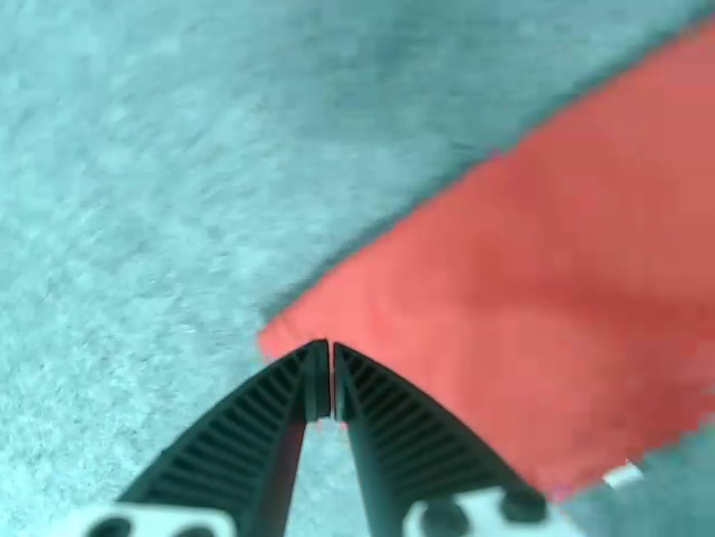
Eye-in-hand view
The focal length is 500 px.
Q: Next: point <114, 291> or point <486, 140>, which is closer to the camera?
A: point <486, 140>
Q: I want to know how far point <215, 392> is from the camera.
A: 24.0 centimetres
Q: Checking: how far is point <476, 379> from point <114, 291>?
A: 17.0 centimetres
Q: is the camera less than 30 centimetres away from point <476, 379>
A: yep
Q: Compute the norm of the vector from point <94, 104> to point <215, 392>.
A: 13.7 centimetres
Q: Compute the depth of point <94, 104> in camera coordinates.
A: 21.3 centimetres
